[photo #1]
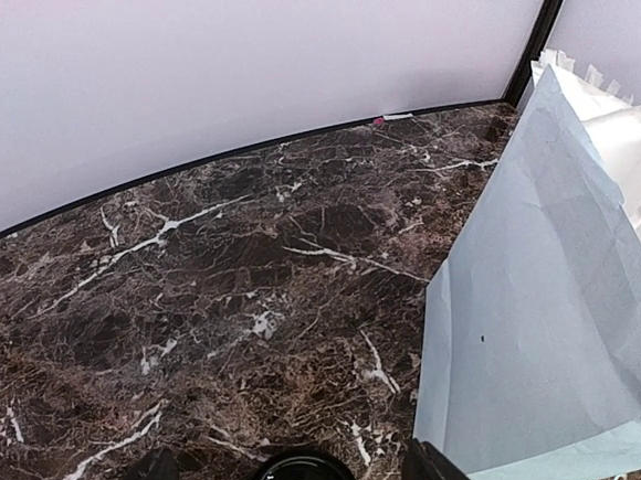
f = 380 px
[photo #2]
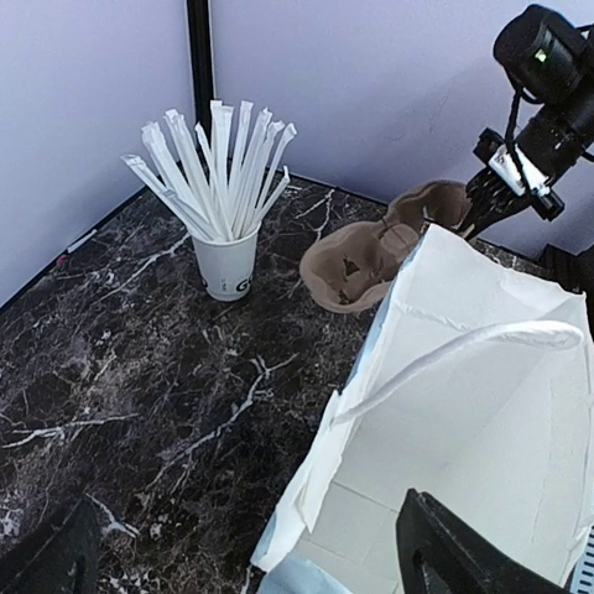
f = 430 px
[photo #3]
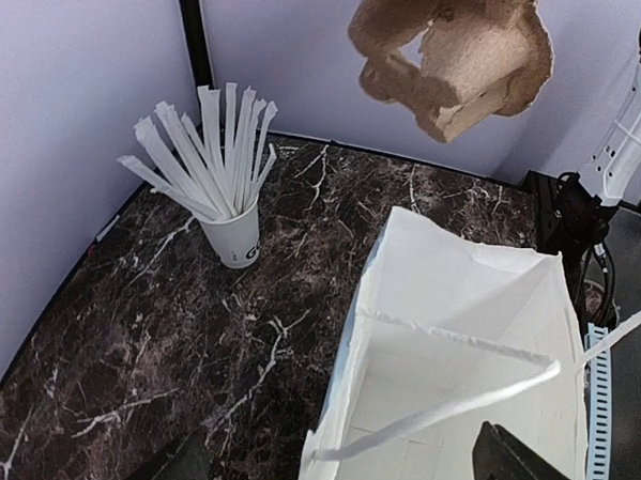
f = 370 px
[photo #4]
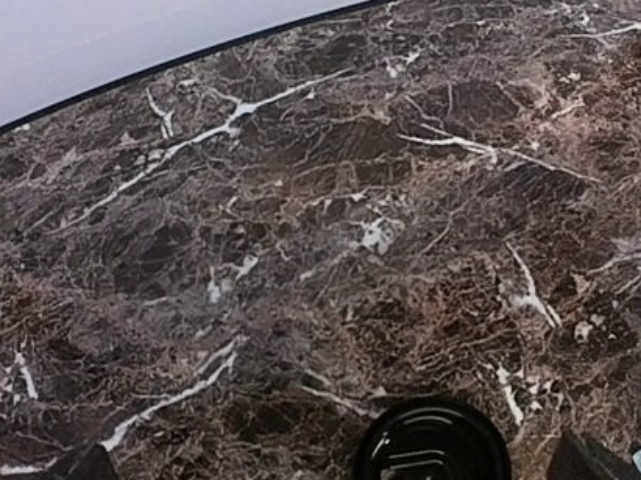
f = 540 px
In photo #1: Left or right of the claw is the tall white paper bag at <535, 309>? Right
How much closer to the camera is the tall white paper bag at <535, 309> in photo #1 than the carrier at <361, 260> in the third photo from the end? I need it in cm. 28.3 centimeters
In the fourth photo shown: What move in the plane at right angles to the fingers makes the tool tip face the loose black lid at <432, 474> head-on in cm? Right 6.0 centimeters, down 16.9 centimeters
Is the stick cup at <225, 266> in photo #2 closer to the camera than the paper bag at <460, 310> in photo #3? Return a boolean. False
